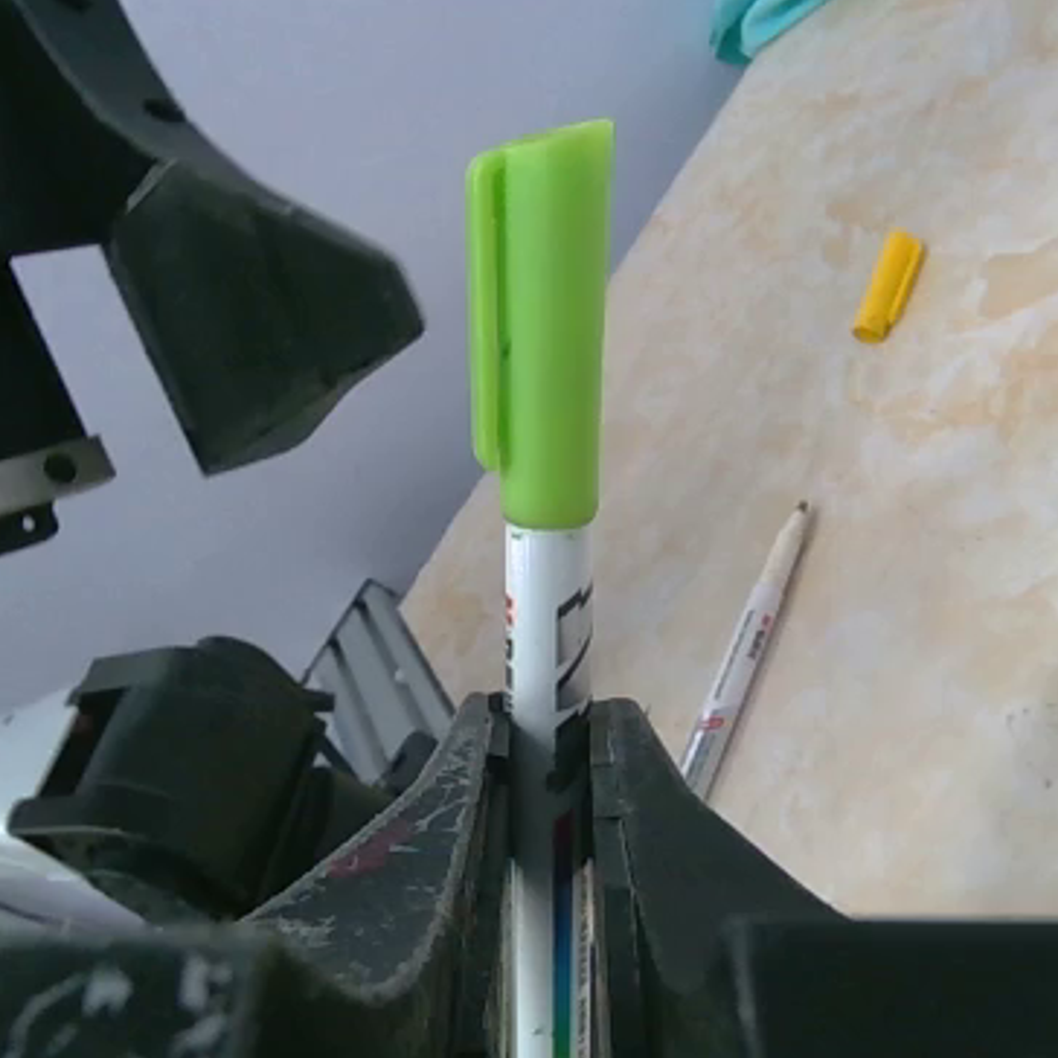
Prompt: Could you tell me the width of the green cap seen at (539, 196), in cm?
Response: 1.4 centimetres

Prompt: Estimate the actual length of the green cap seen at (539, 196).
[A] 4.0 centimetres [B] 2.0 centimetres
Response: [A]

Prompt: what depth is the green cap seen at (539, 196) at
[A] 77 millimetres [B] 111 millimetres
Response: [B]

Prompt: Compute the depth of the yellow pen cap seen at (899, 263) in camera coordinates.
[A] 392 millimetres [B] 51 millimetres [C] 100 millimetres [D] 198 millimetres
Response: [A]

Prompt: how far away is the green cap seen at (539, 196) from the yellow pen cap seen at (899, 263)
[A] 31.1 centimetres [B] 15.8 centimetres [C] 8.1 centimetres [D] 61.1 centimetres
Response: [A]

